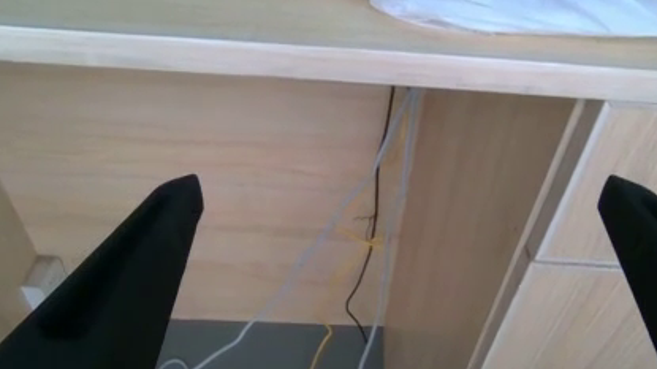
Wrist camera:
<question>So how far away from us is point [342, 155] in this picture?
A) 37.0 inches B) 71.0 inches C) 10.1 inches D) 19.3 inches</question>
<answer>A</answer>
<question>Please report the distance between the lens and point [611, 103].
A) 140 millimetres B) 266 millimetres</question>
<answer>B</answer>
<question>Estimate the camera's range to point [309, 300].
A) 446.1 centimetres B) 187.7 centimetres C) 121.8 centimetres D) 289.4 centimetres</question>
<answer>C</answer>
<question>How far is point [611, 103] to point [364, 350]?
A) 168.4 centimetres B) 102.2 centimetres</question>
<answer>B</answer>
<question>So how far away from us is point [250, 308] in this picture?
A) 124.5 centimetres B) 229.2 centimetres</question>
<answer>A</answer>
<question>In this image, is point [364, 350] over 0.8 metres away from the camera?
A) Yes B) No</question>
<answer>A</answer>
